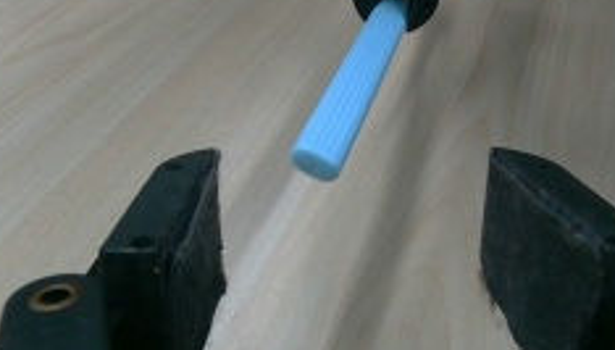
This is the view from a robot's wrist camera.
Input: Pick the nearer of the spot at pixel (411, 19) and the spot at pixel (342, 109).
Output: spot at pixel (342, 109)
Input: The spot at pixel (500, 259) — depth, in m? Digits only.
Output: 0.097
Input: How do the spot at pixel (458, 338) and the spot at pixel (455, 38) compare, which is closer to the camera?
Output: spot at pixel (458, 338)
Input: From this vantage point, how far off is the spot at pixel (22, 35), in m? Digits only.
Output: 0.263
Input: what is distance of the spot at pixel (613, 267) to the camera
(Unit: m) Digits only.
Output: 0.069
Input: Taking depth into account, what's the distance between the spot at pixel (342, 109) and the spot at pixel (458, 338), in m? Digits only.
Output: 0.073
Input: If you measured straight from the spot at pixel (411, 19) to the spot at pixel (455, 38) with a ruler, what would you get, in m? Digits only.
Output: 0.075
